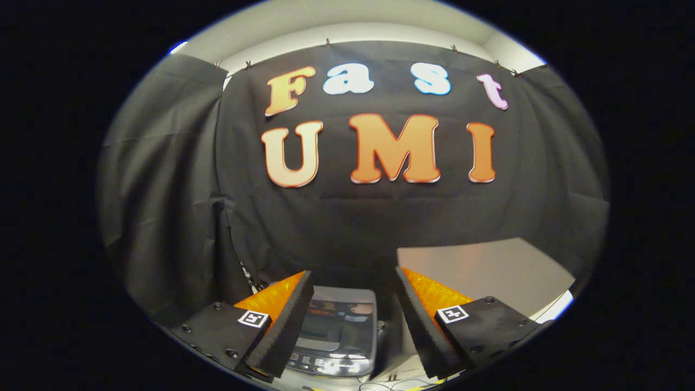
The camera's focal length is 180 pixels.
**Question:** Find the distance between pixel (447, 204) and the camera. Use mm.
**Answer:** 736

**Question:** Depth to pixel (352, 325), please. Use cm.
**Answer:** 40.1

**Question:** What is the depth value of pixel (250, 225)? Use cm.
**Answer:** 91.7

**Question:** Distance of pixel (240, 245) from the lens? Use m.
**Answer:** 0.877

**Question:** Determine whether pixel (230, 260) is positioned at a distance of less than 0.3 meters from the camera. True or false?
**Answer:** false

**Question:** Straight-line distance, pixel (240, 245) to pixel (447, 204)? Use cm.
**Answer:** 114.0

